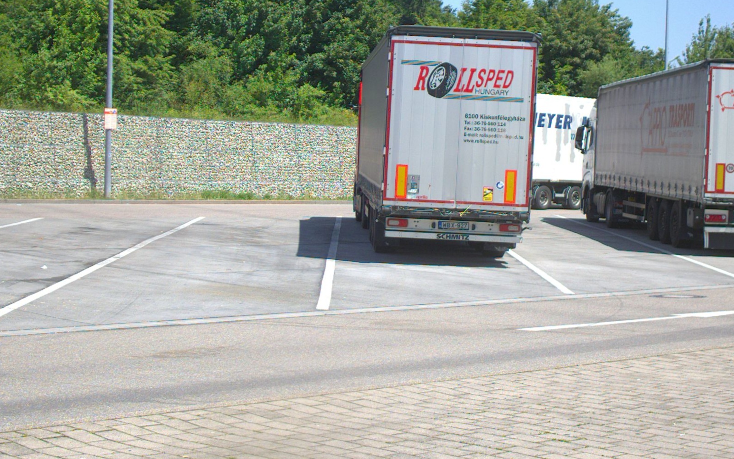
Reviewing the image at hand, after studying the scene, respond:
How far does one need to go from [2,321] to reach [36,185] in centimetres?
3058

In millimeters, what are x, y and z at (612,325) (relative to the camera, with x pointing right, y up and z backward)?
(2695, -1042, -17290)

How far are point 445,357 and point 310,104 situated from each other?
4479 centimetres

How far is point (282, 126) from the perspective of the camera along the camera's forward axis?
53.7m

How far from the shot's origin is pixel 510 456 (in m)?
8.16

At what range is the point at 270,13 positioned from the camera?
57.5 m

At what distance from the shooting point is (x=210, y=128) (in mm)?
51512

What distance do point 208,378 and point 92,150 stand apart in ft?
122

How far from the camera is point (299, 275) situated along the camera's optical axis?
2357cm

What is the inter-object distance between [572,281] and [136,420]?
1632cm

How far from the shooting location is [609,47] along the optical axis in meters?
71.4

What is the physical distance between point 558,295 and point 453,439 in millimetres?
14002

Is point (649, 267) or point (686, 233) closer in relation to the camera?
point (649, 267)

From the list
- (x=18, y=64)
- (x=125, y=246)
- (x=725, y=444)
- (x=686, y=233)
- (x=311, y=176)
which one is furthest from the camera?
(x=311, y=176)

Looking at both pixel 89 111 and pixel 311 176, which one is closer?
pixel 89 111

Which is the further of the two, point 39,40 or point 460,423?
point 39,40

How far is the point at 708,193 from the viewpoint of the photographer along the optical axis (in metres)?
32.8

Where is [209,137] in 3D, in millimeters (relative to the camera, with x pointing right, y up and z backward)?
(-5174, 2988, -51511)

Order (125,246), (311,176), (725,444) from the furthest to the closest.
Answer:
(311,176) > (125,246) > (725,444)

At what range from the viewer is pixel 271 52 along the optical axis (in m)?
57.0

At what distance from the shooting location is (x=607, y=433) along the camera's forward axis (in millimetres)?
8959

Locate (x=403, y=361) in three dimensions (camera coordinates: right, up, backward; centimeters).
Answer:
(31, -111, -1336)

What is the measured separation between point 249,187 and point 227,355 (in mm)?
38736
